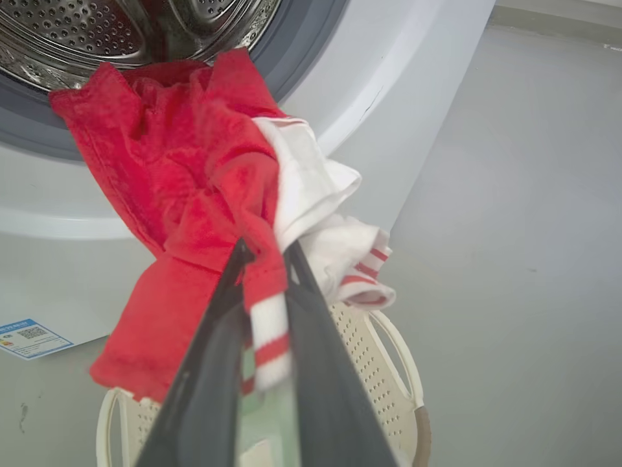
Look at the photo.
The spot at (35, 154) — depth? A rough figure will do.
It's roughly 23 centimeters from the lens.
The spot at (102, 440) — depth? A rough figure will do.
It's roughly 27 centimeters from the lens.
The spot at (492, 184) — depth? A rough figure will do.
It's roughly 74 centimeters from the lens.
